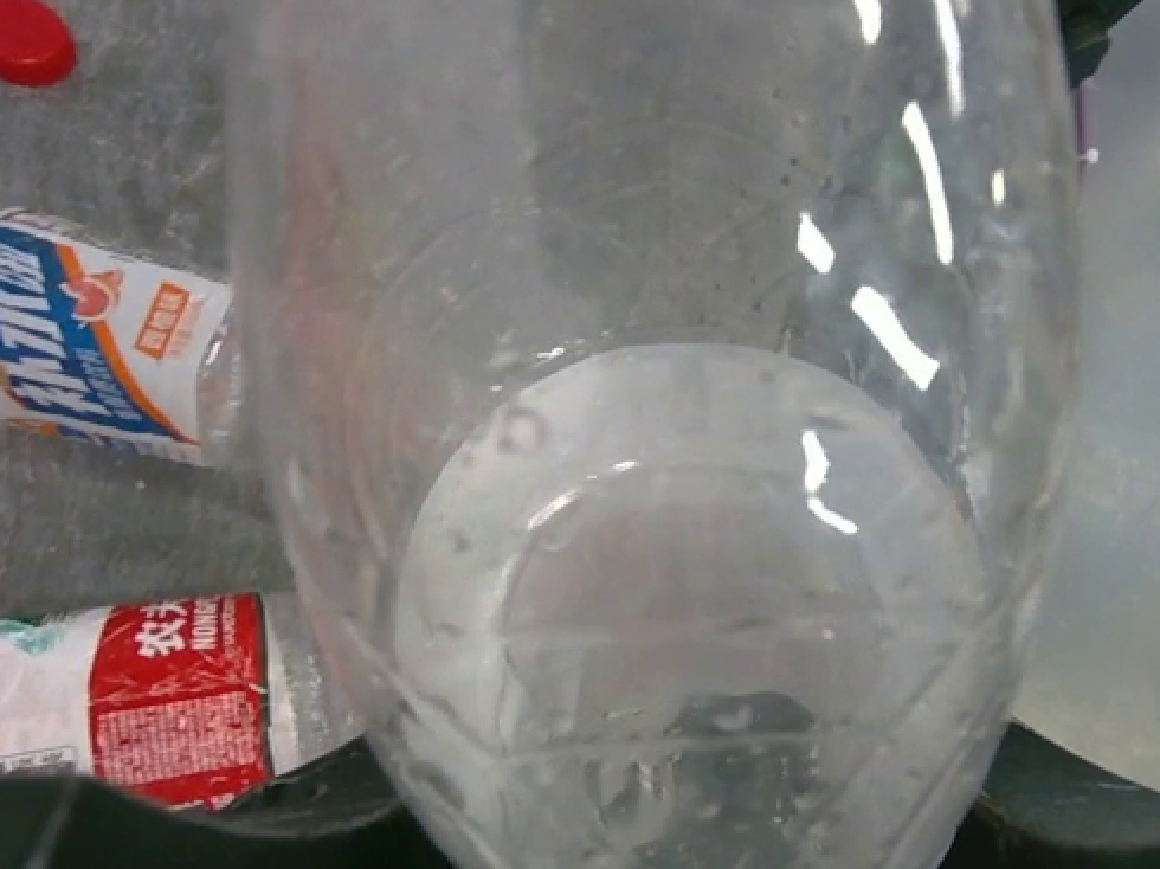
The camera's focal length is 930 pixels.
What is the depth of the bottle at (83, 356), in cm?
29.6
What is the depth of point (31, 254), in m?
0.27
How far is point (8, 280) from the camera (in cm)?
26.9
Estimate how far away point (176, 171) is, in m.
0.36
